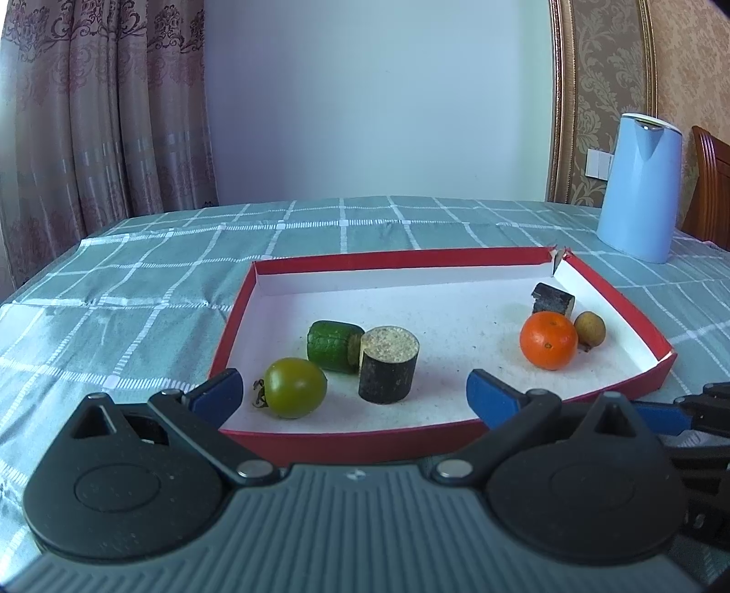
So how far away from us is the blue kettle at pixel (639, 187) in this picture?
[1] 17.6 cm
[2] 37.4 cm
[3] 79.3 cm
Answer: 2
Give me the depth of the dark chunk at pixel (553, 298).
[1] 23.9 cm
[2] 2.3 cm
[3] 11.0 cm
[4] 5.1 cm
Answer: 1
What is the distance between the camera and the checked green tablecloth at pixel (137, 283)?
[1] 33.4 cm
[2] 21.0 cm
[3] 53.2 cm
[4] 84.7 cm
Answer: 1
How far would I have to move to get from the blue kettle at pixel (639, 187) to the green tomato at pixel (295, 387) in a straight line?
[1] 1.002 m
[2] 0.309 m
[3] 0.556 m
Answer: 3
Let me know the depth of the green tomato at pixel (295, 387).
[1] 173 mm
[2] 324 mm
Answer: 1
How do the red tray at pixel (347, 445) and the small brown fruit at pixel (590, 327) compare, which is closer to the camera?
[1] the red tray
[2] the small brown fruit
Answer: 1
